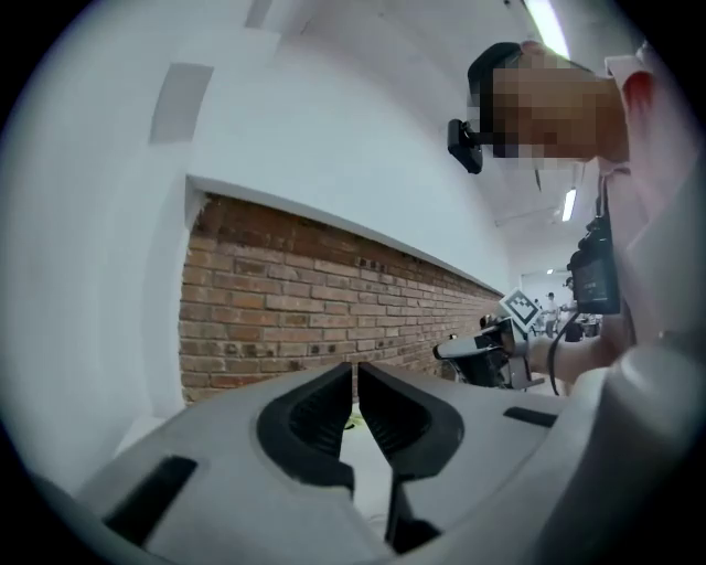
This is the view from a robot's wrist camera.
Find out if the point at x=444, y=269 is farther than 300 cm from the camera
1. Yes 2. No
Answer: 2
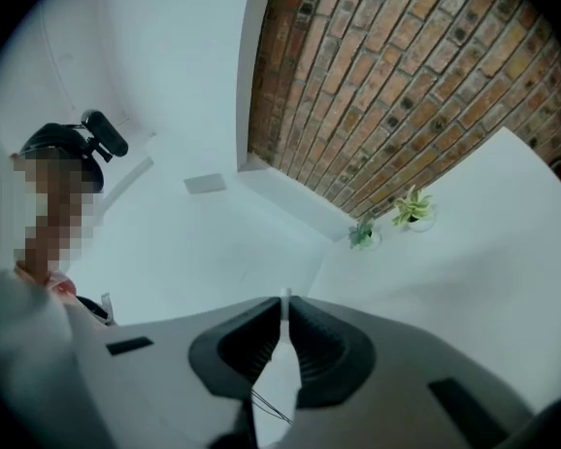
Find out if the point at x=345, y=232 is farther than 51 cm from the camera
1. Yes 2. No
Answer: 1
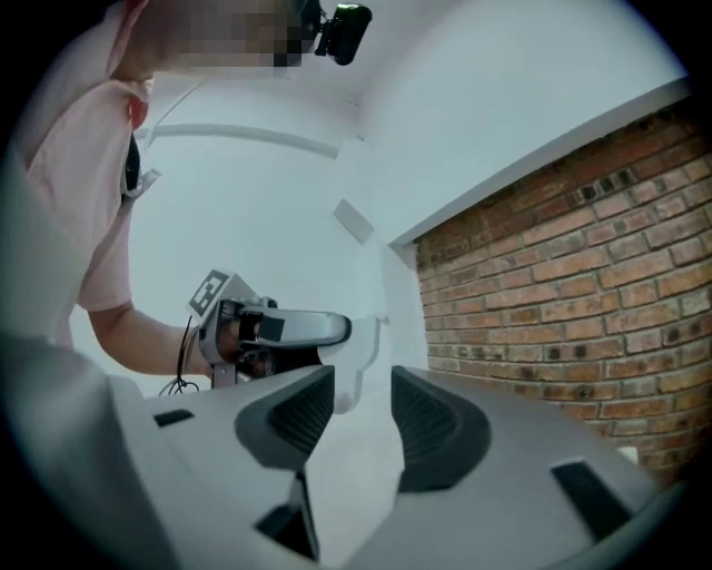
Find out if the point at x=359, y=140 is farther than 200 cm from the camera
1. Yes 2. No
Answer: 2
